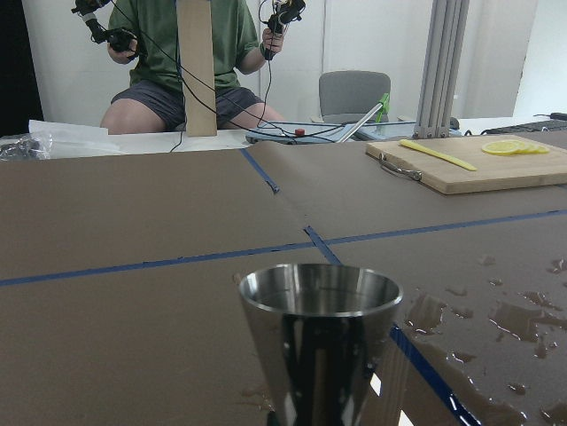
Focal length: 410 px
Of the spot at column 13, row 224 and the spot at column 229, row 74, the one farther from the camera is the spot at column 229, row 74.
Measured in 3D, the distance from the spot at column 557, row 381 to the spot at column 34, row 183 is 62 cm.
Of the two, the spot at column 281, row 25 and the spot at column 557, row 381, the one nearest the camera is the spot at column 557, row 381.
